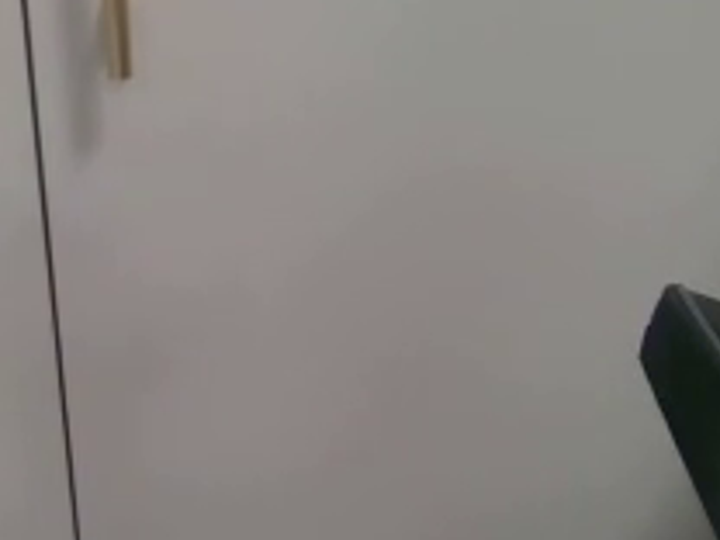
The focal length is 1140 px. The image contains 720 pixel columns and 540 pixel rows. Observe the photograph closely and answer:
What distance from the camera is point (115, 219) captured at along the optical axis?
53.6 cm

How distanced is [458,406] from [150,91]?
0.835 feet

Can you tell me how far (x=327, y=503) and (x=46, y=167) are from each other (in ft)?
0.879

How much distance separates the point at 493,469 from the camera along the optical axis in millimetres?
671

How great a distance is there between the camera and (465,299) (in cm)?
60.5

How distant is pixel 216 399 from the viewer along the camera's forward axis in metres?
0.602

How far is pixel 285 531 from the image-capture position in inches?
26.13

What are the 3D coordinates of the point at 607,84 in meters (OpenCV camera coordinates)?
(0.111, -0.085, 0.561)

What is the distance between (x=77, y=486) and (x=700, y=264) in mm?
356

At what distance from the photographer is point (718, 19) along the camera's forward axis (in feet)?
1.829

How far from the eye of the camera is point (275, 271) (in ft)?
1.873

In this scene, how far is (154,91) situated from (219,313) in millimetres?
125

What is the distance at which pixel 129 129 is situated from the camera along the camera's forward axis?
515 mm

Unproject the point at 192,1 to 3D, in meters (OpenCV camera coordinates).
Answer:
(-0.075, -0.116, 0.493)

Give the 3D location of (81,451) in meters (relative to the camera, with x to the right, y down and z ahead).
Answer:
(-0.155, 0.101, 0.601)

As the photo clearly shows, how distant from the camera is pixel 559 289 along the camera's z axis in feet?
2.017
